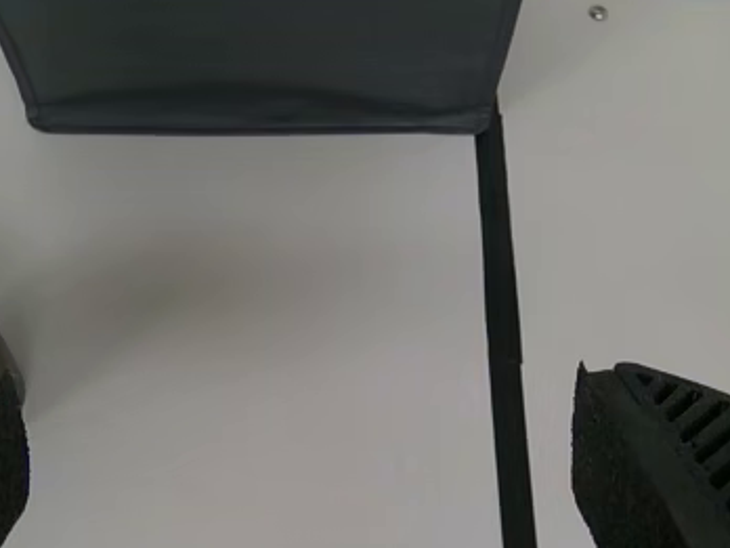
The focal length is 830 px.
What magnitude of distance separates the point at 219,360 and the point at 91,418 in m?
0.076

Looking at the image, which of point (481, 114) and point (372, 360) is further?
point (481, 114)

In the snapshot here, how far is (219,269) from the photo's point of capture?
0.487 meters

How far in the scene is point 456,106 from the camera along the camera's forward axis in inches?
20.87

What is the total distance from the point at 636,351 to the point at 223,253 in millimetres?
248

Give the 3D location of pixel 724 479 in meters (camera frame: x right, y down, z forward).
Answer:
(0.039, 0.022, 0.088)

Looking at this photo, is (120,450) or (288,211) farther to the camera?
(288,211)

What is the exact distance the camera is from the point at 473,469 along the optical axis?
1.428ft

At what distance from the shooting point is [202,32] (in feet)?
1.505

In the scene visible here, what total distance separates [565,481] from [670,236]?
176 mm

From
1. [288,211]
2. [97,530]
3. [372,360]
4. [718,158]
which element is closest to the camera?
[97,530]

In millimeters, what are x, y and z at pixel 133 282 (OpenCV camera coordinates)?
(-135, 5, 481)

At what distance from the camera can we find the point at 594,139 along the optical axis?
0.548m

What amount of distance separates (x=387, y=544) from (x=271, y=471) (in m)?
0.072

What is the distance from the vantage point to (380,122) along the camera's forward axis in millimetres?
533

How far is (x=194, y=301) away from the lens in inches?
18.76

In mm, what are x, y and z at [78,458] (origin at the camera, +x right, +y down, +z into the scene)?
(-152, 98, 428)

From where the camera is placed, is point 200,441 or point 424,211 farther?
point 424,211

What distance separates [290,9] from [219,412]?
0.218m

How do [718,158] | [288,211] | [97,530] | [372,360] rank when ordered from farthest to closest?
[718,158]
[288,211]
[372,360]
[97,530]

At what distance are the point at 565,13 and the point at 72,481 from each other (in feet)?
1.487

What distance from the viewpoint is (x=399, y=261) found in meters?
0.496

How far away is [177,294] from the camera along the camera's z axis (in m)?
0.478
